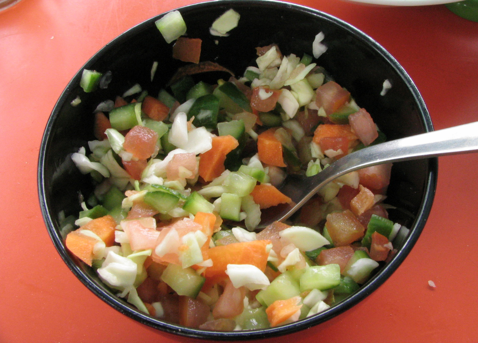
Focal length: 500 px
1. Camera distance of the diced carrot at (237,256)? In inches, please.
It's about 7.0 in away.
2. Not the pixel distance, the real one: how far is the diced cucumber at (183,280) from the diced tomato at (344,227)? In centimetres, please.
It comes to 6.4 cm.
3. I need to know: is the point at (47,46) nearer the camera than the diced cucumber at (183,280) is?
No.
